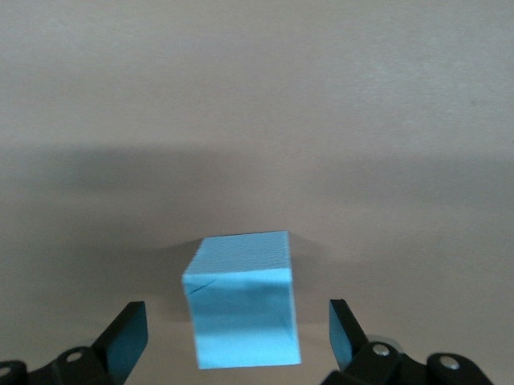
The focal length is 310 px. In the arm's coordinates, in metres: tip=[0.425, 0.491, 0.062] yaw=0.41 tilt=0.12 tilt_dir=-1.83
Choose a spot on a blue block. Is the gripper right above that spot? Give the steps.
Blue block: at (238, 277)
Spot straight below the gripper: (238, 306)
Error right in the image: about 0.000 m
Error up in the image: about 0.017 m
Image right, in the arm's axes = (cos(yaw), sin(yaw)) = (cos(0.41), sin(0.41)) = (0.917, 0.399)
Image up, in the arm's axes = (-sin(yaw), cos(yaw)) = (-0.399, 0.917)
Move = error right * image right + error up * image up = 0.000 * (0.917, 0.399) + 0.017 * (-0.399, 0.917) = (-0.007, 0.016) m
Target = tip + move = (0.425, 0.491) + (-0.007, 0.016) = (0.418, 0.507) m
Distance to move = sqrt((-0.007)^2 + 0.016^2) = 0.017 m
Lined up (within 0.02 m)? 0.017 < 0.02, so yes
